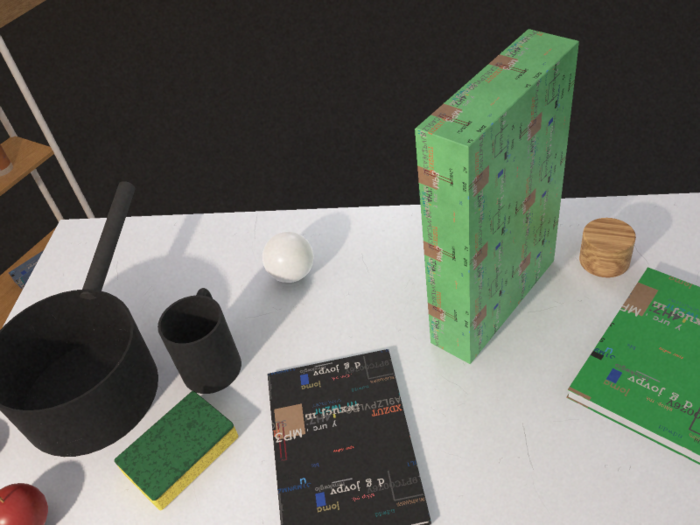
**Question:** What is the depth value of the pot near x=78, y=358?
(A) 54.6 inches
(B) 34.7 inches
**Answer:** B

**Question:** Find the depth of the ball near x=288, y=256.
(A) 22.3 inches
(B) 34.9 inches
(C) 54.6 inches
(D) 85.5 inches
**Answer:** B

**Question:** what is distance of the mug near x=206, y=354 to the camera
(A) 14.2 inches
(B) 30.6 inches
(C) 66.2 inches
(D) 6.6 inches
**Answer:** B

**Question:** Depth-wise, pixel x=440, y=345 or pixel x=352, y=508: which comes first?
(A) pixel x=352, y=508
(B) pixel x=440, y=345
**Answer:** A

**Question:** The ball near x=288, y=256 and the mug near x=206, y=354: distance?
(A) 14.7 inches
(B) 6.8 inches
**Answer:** B

